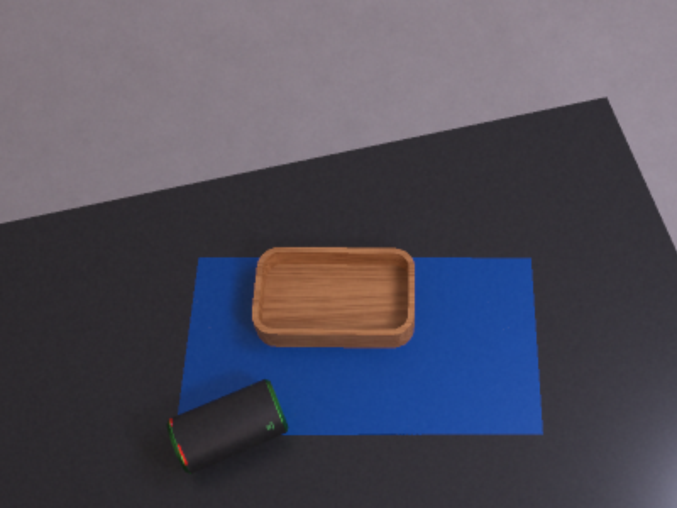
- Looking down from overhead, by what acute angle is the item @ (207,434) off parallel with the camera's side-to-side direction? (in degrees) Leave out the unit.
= 22
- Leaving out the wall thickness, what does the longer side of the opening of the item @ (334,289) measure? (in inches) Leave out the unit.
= 7.1
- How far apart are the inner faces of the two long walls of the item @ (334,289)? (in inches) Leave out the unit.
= 4.1
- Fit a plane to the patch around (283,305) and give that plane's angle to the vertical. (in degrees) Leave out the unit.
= 90
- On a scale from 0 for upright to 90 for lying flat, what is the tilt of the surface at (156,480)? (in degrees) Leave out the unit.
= 90
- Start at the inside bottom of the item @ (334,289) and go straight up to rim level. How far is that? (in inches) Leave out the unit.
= 1.2
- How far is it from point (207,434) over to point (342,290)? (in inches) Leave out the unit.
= 9.9
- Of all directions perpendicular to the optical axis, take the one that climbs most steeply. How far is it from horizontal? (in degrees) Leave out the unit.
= 29
